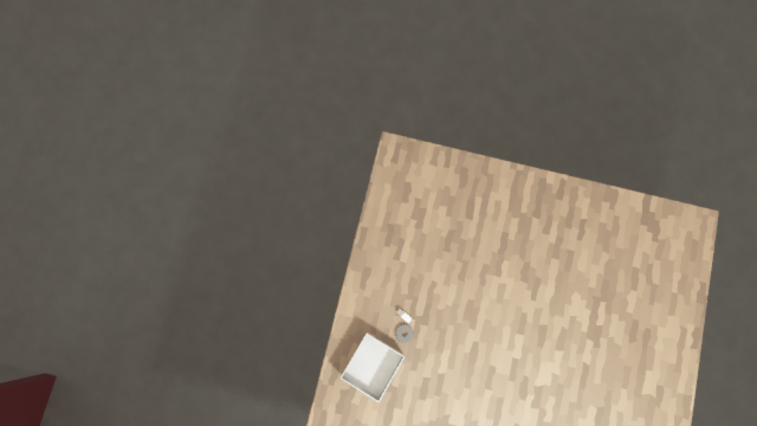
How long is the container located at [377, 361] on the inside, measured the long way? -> 106 mm
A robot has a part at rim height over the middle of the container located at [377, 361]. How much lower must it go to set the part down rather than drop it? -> 43 mm
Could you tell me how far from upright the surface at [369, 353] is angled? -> 90 deg
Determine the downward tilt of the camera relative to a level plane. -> 80 deg
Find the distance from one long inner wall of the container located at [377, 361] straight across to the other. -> 92 mm
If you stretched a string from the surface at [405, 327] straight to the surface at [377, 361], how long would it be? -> 97 mm
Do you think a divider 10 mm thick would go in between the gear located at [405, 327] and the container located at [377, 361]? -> Yep
